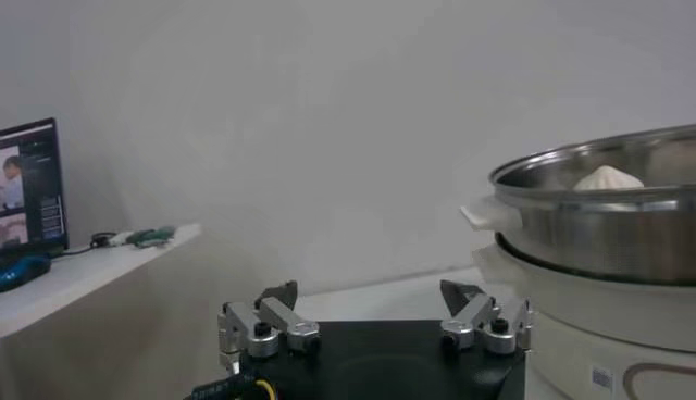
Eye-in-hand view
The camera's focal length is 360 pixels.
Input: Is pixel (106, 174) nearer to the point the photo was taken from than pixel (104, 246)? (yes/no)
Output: no
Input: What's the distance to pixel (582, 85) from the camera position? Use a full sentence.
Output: In this image, the depth of pixel (582, 85) is roughly 615 mm.
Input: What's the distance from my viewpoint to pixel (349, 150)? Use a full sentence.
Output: Measured from the camera, pixel (349, 150) is 688 mm away.
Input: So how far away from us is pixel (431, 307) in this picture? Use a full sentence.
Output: The distance between the lens and pixel (431, 307) is 588 mm.
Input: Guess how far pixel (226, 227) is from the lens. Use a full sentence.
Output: From the viewpoint of this photo, pixel (226, 227) is 749 mm away.
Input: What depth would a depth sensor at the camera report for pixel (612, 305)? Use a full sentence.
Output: The z-distance from the camera to pixel (612, 305) is 280 mm.
